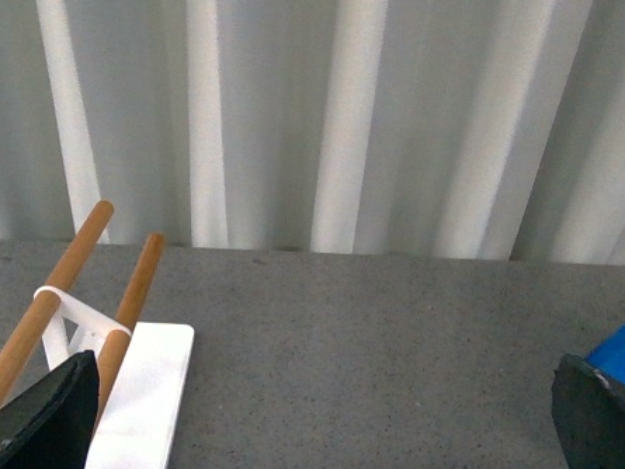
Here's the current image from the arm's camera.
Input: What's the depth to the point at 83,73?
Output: 53.7 cm
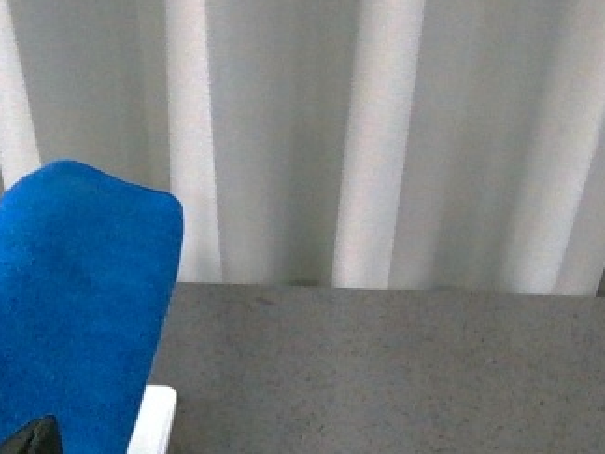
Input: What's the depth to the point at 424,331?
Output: 62.2 cm
